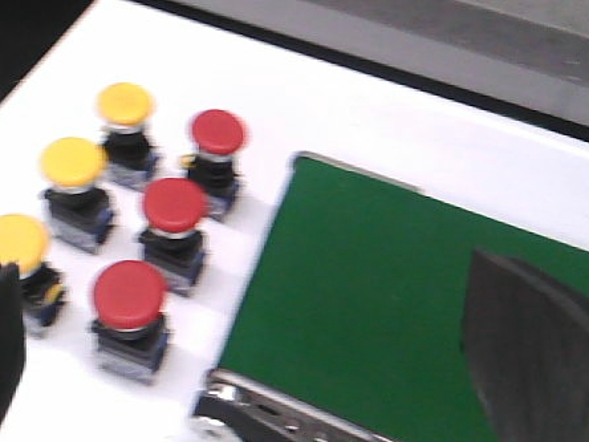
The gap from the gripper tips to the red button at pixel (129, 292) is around 22.5 cm.
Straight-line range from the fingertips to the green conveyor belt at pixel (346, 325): 23.3 cm.
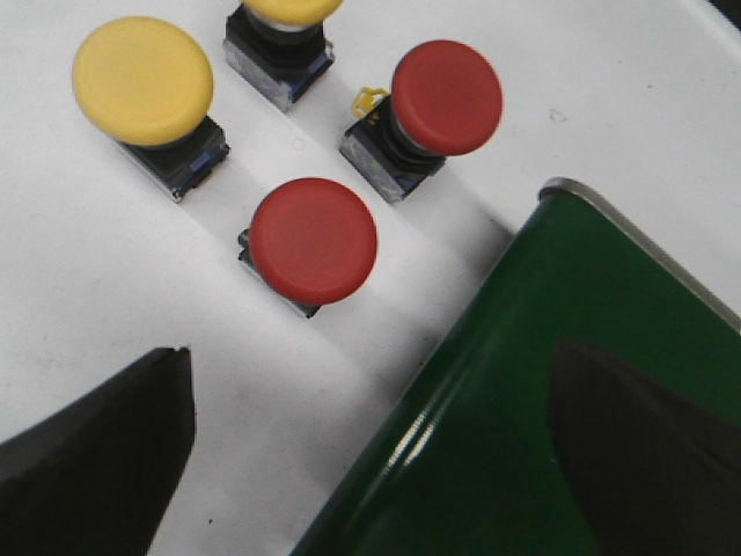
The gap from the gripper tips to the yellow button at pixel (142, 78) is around 11.5 cm.
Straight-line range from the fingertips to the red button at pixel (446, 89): 11.2 cm.
